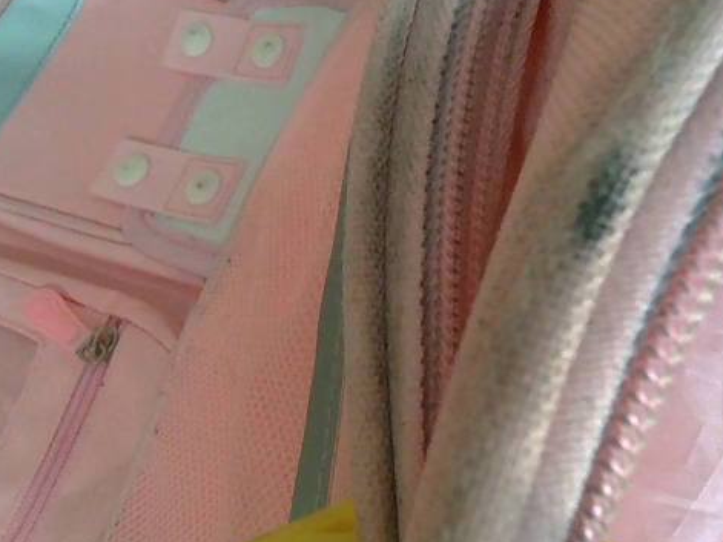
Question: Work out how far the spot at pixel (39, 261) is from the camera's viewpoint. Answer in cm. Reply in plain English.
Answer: From the lens, the spot at pixel (39, 261) is about 28.7 cm away.

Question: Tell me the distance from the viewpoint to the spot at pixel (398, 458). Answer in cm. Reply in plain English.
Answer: The spot at pixel (398, 458) is at a depth of 6.4 cm.

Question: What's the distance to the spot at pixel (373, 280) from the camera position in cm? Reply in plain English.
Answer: From where the picture was taken, the spot at pixel (373, 280) is about 7.1 cm away.

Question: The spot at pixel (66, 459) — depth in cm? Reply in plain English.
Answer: The spot at pixel (66, 459) lies at roughly 25.1 cm from the camera.

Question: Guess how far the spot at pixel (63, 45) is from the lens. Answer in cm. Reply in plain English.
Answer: The camera sees the spot at pixel (63, 45) at a depth of 31.9 cm.

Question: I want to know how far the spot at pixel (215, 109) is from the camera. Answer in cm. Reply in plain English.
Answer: The z-distance from the camera to the spot at pixel (215, 109) is 29.2 cm.

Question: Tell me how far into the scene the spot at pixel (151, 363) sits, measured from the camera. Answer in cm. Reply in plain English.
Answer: The spot at pixel (151, 363) appears at a camera distance of 25.8 cm.

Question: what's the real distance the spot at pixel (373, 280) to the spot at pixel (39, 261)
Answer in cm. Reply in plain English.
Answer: Going straight from the spot at pixel (373, 280) to the spot at pixel (39, 261) covers 26.2 cm.

